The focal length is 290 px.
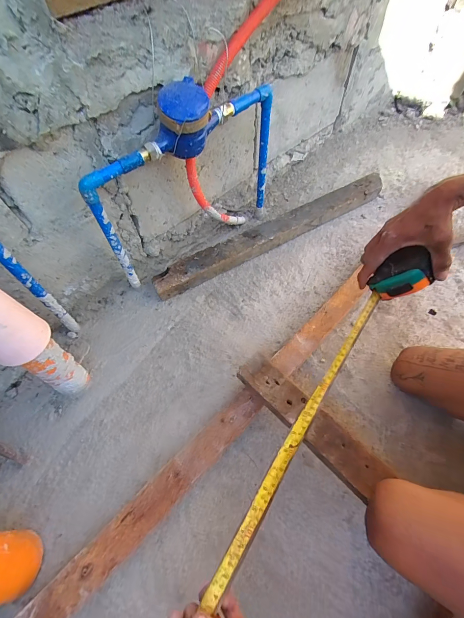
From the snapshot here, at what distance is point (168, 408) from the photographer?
0.59m

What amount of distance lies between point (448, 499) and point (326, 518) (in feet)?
0.72

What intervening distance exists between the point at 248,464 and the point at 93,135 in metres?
0.62

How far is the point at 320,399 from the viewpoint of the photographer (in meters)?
0.41

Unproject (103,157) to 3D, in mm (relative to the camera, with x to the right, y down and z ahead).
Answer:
(-222, -262, 496)

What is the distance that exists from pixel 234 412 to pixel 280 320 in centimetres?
24.8

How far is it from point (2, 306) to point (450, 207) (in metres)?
0.59

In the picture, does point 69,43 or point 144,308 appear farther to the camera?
point 144,308

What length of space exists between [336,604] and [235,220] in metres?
0.78

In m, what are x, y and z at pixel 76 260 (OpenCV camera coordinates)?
(-0.317, -0.098, 0.586)

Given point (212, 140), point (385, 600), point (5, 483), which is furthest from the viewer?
point (212, 140)

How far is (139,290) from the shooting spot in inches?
28.33

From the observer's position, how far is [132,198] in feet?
1.95

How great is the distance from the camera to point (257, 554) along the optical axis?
0.47 meters

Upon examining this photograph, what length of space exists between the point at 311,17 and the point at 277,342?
699 mm

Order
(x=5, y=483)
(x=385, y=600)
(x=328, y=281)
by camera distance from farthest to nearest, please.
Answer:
(x=328, y=281), (x=5, y=483), (x=385, y=600)

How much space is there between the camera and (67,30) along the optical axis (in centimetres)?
39.9

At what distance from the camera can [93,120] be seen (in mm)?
448

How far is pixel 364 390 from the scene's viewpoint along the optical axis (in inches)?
23.58

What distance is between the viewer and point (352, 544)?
47.4 centimetres

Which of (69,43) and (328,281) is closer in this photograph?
(69,43)

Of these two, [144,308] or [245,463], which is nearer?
[245,463]

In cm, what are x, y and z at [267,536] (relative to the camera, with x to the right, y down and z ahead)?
(5.8, 37.6, 48.0)
